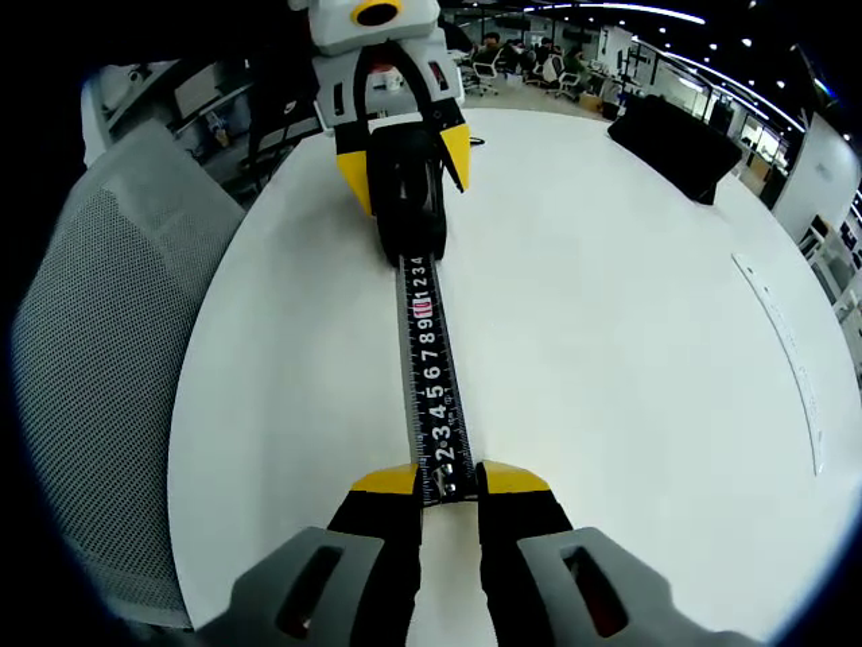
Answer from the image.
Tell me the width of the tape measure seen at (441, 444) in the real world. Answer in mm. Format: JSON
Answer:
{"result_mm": 25}
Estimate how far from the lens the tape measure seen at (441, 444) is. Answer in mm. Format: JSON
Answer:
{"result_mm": 125}
